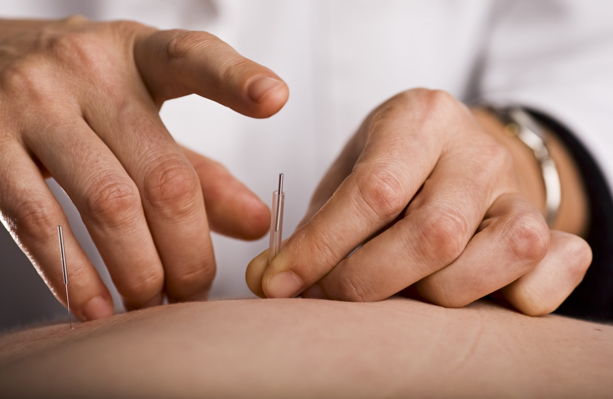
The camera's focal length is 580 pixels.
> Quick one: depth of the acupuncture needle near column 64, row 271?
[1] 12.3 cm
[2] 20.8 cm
2
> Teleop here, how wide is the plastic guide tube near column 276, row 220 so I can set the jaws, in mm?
4 mm.
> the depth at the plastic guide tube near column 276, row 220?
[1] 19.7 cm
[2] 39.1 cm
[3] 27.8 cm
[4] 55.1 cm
1
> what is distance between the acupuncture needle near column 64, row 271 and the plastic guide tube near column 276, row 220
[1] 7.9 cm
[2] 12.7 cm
1
